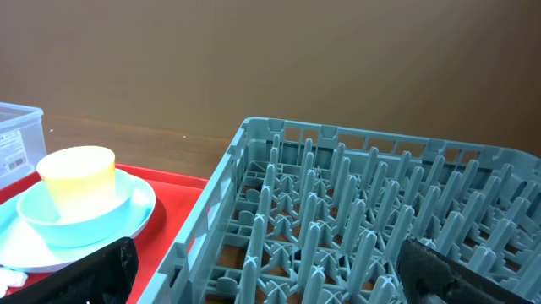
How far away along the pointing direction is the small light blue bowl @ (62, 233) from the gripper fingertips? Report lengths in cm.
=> Measured along the approach axis, the fingertips are short of the small light blue bowl @ (62, 233) by 15.2 centimetres.
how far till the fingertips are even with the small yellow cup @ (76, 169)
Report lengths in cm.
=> Along where the gripper points, the separation between its tips and the small yellow cup @ (76, 169) is 19.9 centimetres.
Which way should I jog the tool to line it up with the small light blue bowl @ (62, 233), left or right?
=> Relative to my fingers, the small light blue bowl @ (62, 233) is on my left.
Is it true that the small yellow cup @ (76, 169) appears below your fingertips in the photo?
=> No.
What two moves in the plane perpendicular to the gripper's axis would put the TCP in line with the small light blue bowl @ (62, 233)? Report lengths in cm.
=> The alignment correction needed for the small light blue bowl @ (62, 233) in the end effector's frame is 21.9 centimetres left and 12.8 centimetres down.
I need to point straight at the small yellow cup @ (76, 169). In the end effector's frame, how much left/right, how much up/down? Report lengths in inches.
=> The alignment correction needed for the small yellow cup @ (76, 169) in the gripper's own frame is 8.6 inches left and 3.0 inches down.
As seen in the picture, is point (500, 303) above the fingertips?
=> No.
